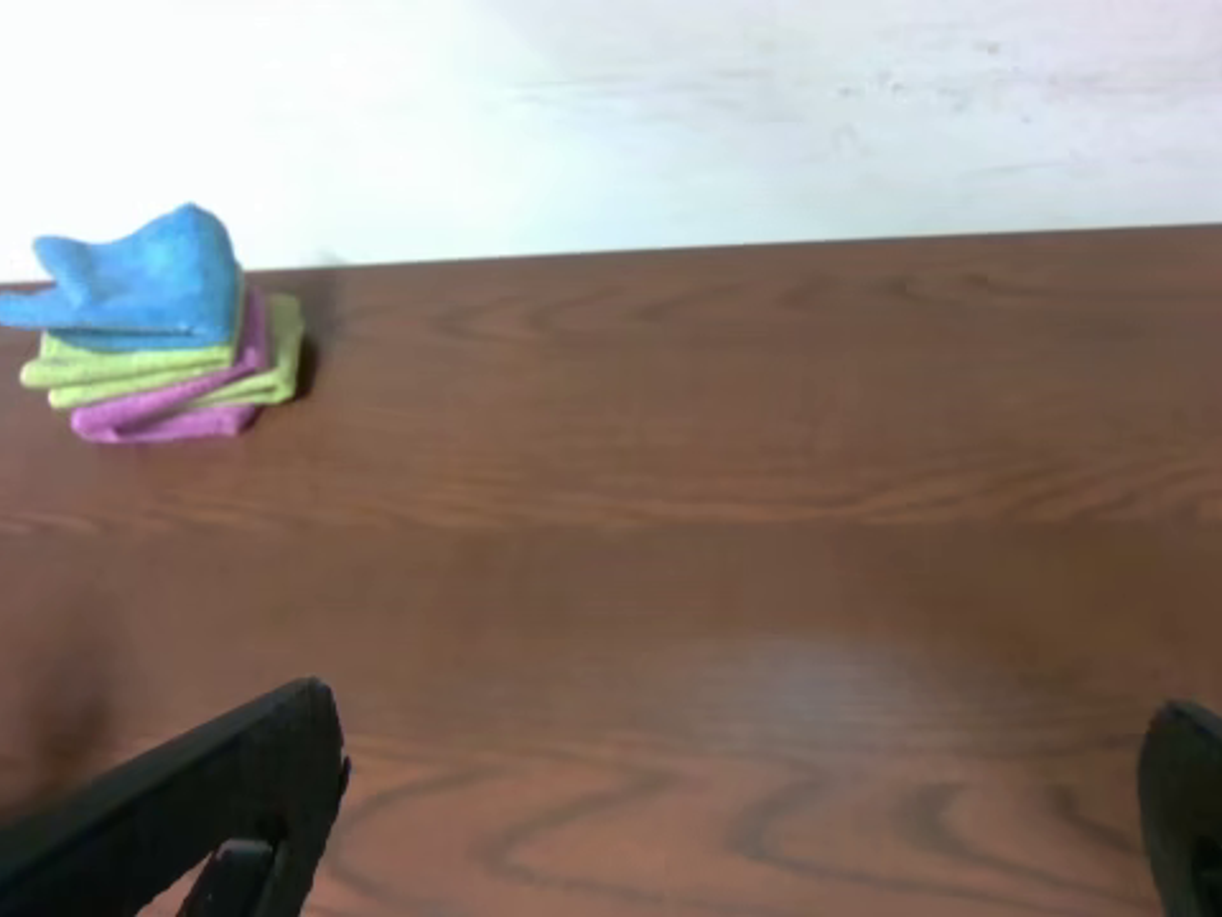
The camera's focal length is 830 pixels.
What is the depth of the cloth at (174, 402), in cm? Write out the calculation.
Actual size ~ 15.4 cm
Opposite edges: (116, 442), (268, 339)
Size in the image = sqrt((268 - 116)**2 + (442 - 339)**2) = 184 px
Depth = focal length * actual size / size in the image = 830 * 15.4 / 184 = 69.5 cm
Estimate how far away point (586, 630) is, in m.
0.539
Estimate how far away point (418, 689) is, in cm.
52.2
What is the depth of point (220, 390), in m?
0.691
